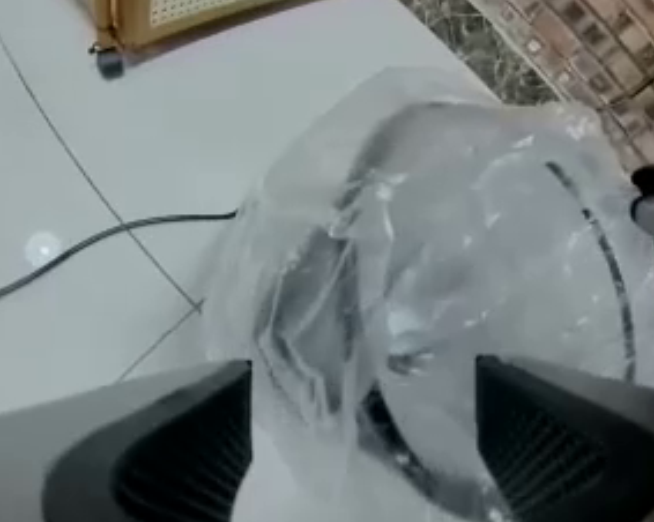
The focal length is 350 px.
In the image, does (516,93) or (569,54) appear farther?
(516,93)

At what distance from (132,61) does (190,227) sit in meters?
0.246

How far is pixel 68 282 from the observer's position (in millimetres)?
305

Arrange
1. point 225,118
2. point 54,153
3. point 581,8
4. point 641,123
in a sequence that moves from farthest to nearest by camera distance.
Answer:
point 641,123 > point 581,8 > point 225,118 > point 54,153

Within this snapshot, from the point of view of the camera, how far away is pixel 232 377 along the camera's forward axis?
0.283 ft

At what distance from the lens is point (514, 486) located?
0.074m

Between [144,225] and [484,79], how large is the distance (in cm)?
77.9

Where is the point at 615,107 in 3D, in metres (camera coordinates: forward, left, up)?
(0.574, -0.637, 0.316)

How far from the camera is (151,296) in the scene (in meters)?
0.335

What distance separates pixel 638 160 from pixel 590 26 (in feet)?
1.113

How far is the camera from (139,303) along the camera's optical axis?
329 millimetres

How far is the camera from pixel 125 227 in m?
0.339

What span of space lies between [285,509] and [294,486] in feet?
0.086

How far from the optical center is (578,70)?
57.3cm

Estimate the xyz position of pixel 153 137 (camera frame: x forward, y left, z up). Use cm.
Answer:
(37.3, 20.6, 13.8)

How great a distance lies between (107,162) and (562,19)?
2.777ft

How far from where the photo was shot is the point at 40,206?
0.307 metres

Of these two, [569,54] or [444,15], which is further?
[444,15]

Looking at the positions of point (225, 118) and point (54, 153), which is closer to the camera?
point (54, 153)

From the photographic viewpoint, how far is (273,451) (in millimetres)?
348

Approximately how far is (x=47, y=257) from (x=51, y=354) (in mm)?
92

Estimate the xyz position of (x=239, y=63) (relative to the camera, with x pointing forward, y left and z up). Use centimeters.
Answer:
(44.8, 13.2, 28.1)

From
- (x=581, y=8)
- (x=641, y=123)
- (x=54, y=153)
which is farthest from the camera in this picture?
(x=641, y=123)
